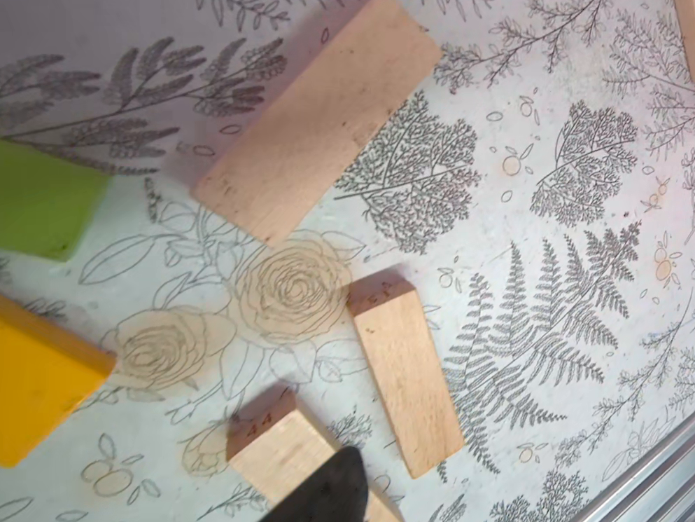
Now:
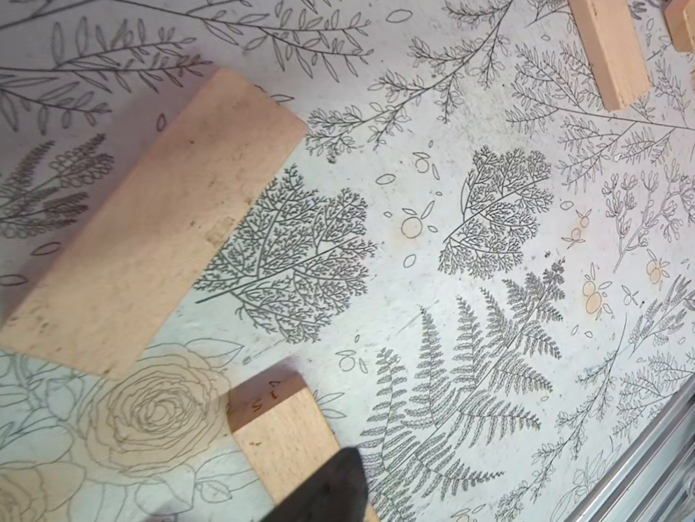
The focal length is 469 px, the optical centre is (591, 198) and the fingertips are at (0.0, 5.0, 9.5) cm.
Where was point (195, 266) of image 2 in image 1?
[341, 162]
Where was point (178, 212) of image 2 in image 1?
[335, 112]
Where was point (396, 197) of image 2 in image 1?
[501, 134]
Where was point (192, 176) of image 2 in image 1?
[348, 83]
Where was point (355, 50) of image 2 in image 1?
out of view
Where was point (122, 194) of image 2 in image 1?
[294, 90]
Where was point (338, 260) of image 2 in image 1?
[448, 183]
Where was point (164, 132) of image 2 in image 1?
[327, 43]
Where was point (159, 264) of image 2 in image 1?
[315, 154]
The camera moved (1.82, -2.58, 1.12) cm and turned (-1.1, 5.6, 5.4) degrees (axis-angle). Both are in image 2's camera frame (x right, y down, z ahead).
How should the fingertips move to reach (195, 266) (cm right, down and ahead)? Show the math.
Match in image 1: (341, 162)
Lens distortion: small, but non-square pixels can throw off triangulation
Depth ≈ 14.7 cm
Right of the camera = (x − centre x) × depth ÷ focal length = (195 − 591) × 14.7 ÷ 469 = -12.4 cm
Down from the camera = (y − centre y) × depth ÷ focal length = (266 − 198) × 14.7 ÷ 469 = 2.1 cm
Offset = (right, down, depth) − fingertips = (-12.4, 2.1, 14.7) − (0.0, 5.0, 9.5) = (-12.4, -2.9, 5.2) cm
Between the fingers? no
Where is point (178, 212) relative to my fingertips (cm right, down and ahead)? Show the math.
Match in image 1: (335, 112)
Lens distortion: small, but non-square pixels can throw off triangulation
Depth ≈ 14.4 cm
Right of the camera = (x − centre x) × depth ÷ focal length = (178 − 591) × 14.4 ÷ 469 = -12.7 cm
Down from the camera = (y − centre y) × depth ÷ focal length = (212 − 198) × 14.4 ÷ 469 = 0.4 cm
Offset = (right, down, depth) − fingertips = (-12.7, 0.4, 14.4) − (0.0, 5.0, 9.5) = (-12.7, -4.6, 4.9) cm
Between the fingers? no
